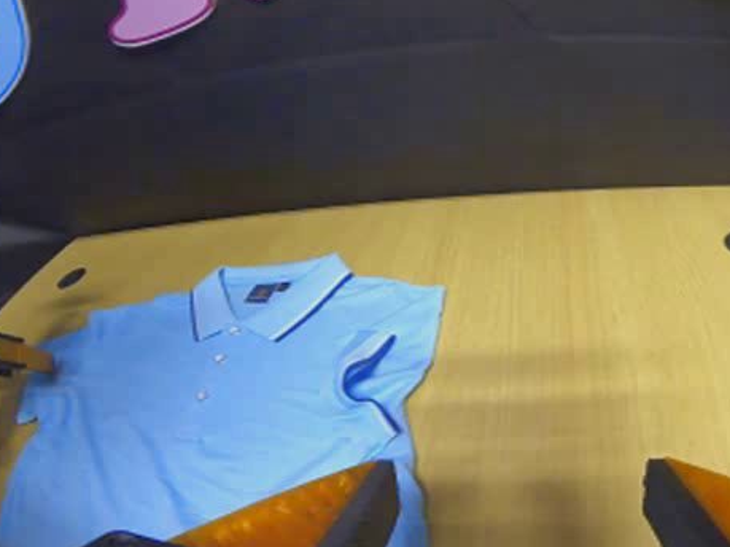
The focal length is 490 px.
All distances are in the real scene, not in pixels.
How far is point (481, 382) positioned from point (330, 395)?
0.384 ft

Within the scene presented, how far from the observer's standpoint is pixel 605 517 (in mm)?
213

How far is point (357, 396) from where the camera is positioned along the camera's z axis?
1.138ft

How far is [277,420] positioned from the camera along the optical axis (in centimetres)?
35.4

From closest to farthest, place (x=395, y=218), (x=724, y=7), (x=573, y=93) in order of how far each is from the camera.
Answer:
1. (x=724, y=7)
2. (x=573, y=93)
3. (x=395, y=218)

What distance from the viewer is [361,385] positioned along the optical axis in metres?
0.355

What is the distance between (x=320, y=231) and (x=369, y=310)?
187 millimetres

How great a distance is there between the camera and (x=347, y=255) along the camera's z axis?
51.9cm

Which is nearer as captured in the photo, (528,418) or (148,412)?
(528,418)

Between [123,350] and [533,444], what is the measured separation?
45.4cm

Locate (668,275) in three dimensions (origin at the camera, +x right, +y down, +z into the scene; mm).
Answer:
(255, 0, 352)

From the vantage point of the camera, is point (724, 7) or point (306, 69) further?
point (306, 69)

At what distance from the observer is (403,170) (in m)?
0.549

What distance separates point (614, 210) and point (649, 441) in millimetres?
304

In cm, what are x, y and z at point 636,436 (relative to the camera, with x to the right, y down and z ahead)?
(16.3, 11.7, 24.8)

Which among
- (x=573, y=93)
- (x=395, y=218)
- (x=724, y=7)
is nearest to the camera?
(x=724, y=7)

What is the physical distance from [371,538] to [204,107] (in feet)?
1.782

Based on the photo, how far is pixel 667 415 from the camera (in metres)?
0.251

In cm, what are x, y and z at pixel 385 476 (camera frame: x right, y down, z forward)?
(0.3, 7.0, 13.7)

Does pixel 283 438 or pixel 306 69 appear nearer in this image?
pixel 283 438

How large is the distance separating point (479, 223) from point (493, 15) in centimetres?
25.0

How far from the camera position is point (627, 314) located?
1.095 ft

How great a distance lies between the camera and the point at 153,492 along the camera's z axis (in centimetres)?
32.7
